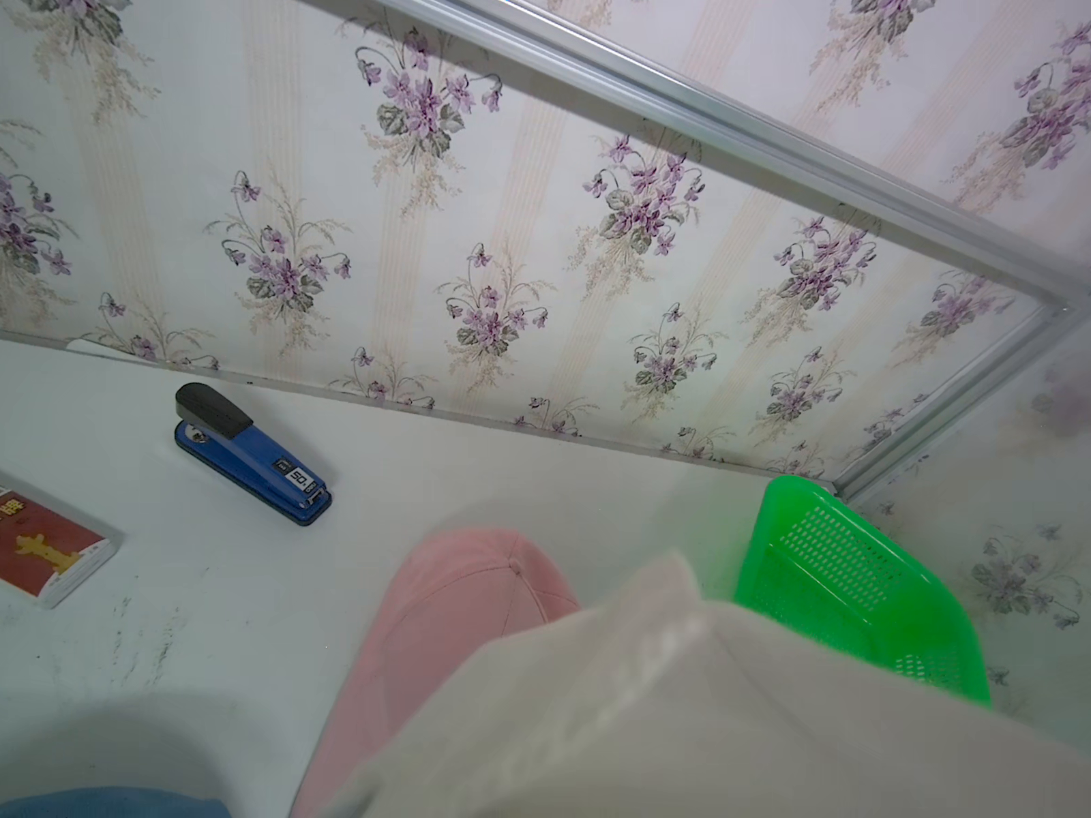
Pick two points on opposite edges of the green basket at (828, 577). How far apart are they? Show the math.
Real size ≈ 27.5 cm
Edge pixels: (754, 532), (978, 640)
Size in the image = sqrt((978 - 754)^2 + (640 - 532)^2) = 249 px
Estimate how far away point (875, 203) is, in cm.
42.6
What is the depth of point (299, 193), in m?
0.42
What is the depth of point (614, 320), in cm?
54.7
